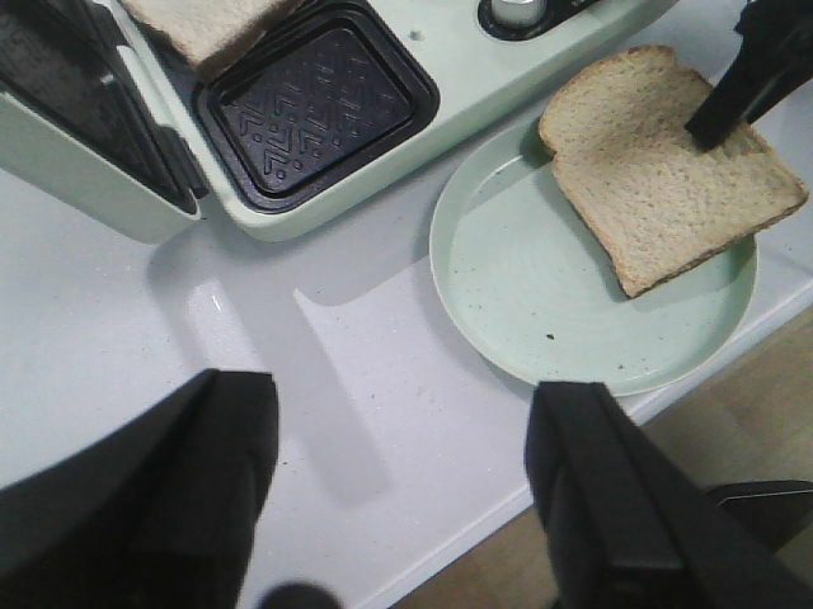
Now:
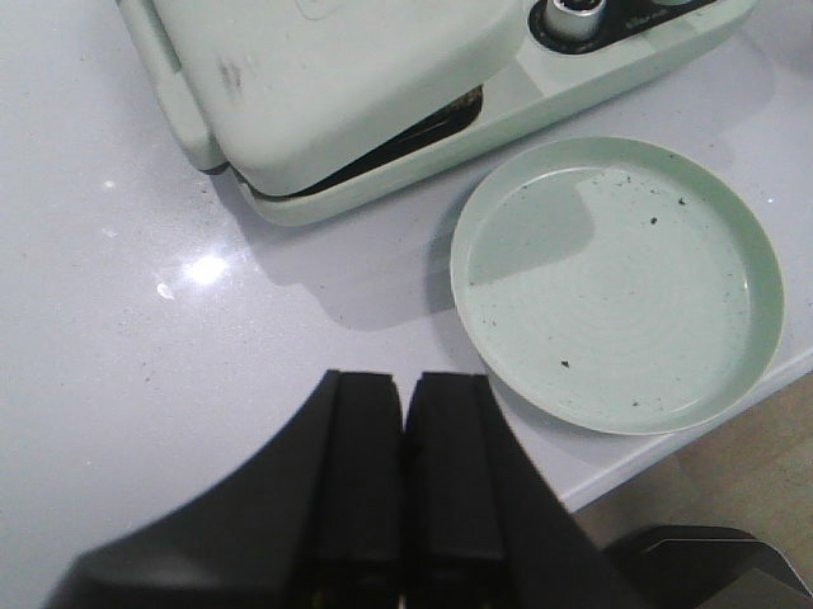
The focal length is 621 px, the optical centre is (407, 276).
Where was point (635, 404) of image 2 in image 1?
[620, 366]
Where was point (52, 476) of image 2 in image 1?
hidden
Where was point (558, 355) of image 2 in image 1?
[543, 329]
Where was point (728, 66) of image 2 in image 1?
[691, 24]
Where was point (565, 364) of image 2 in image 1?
[550, 337]
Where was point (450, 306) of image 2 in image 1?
[435, 296]
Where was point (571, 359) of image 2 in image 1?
[555, 332]
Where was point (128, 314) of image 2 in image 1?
[149, 339]
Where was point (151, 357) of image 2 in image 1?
[172, 375]
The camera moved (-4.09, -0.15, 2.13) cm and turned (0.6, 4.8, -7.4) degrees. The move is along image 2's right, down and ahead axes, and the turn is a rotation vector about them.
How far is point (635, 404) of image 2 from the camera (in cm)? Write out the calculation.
Match in image 1: (620, 366)
Lens distortion: small
Corrected for the turn = (620, 366) rotated by (-0.6, -4.8, 7.4) degrees = (550, 393)
Parallax in x = 550 − 635 = -85 px
Pixels from centre = 550 − 407 = 143 px
Depth = (focal length × move right − pixels from centre × move ahead) / parallax = (621 × (-4.09) − 143 × 2.13) / (-85) = (-2539.89 − 304.59) / (-85) = -2844.48 / (-85) = 33.5 cm
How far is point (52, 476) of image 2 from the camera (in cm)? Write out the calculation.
Match in image 1: hidden, so can't triangulate
Depth ≈ 33.0 cm
